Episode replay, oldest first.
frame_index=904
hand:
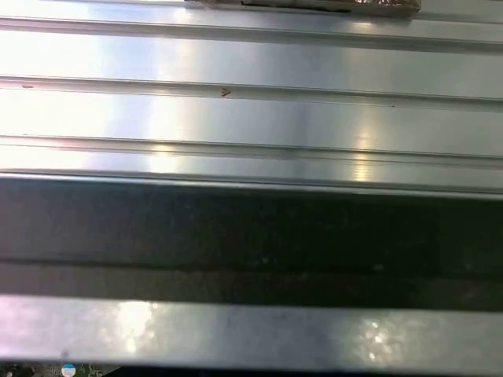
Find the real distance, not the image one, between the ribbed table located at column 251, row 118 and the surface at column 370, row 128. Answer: about 8.2 cm
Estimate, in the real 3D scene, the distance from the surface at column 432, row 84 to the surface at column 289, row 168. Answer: about 11.5 cm
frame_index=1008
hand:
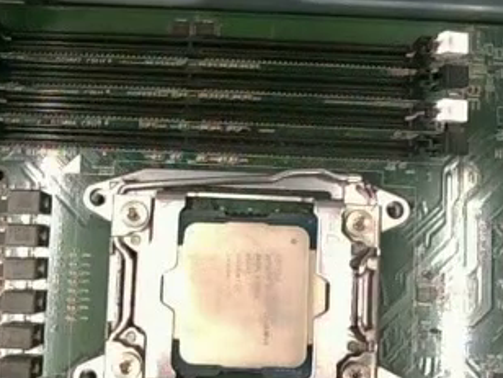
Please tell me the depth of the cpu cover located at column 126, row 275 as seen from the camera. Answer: about 19.7 cm
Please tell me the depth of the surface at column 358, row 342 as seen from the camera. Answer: about 19.9 cm
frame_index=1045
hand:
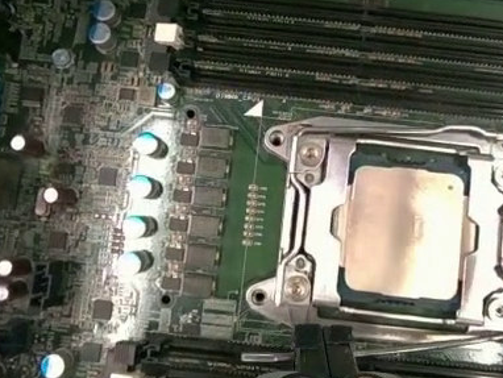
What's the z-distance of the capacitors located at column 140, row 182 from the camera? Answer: about 18.2 cm
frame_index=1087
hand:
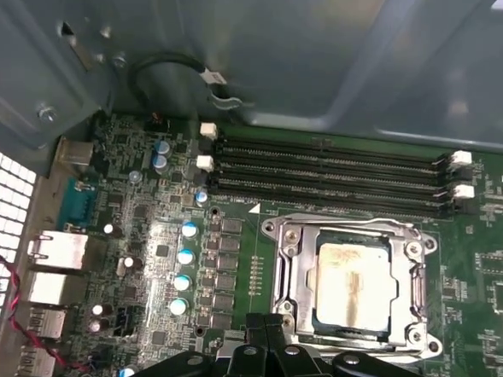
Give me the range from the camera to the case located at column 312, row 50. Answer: about 15.1 cm
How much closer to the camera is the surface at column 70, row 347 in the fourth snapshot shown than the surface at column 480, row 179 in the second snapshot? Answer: 4.3 cm
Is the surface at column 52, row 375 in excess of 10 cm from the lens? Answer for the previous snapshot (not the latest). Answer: yep
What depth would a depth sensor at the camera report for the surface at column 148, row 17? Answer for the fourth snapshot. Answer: about 13.8 cm
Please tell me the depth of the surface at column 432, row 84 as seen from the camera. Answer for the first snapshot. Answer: about 21.3 cm
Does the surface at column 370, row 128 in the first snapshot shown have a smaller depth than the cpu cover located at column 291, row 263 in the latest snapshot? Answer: nope
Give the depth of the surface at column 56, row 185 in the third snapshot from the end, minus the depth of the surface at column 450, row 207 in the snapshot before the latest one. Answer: 2.7 cm
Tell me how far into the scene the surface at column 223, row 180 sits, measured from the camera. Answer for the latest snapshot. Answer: about 20.1 cm
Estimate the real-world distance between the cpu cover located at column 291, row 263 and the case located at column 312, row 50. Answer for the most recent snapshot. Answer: about 10.8 cm
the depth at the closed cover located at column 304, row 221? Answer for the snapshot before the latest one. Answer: about 18.2 cm
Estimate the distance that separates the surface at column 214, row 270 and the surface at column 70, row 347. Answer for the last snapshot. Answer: about 8.4 cm
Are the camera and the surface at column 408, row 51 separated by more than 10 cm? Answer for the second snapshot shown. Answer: yep
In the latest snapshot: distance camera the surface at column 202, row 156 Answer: about 18.6 cm
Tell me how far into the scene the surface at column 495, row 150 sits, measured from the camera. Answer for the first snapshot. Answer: about 21.3 cm
